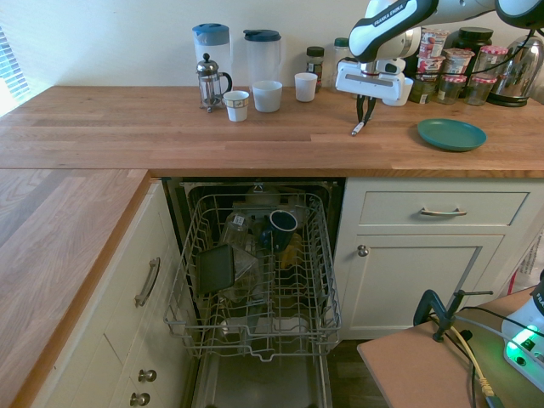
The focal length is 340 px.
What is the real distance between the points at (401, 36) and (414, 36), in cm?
3.5
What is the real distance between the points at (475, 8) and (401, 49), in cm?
21.8
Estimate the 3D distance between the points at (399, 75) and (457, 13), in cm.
29.9
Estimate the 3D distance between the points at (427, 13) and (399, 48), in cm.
16.8
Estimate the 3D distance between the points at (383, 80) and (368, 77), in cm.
4.4
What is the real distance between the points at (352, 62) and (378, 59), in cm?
17.4
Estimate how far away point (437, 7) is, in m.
0.631
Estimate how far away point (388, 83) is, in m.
0.958
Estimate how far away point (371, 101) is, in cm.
101.5
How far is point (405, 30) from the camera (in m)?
0.697
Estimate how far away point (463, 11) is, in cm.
61.9
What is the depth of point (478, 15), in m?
0.628
